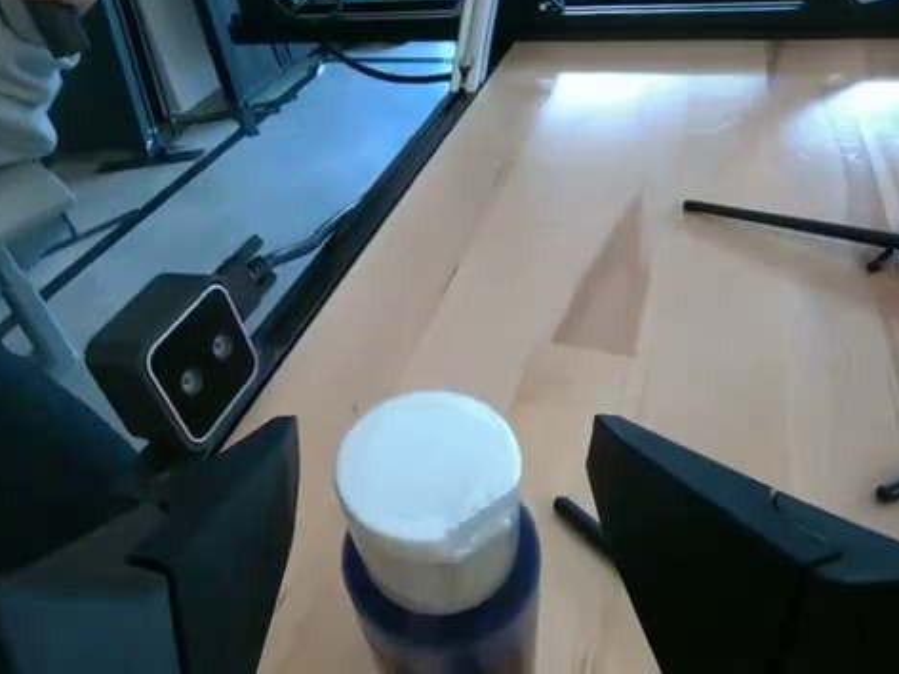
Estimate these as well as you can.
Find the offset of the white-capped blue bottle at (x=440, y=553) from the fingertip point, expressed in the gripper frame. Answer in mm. 4 millimetres left; 0 millimetres down; 30 millimetres back
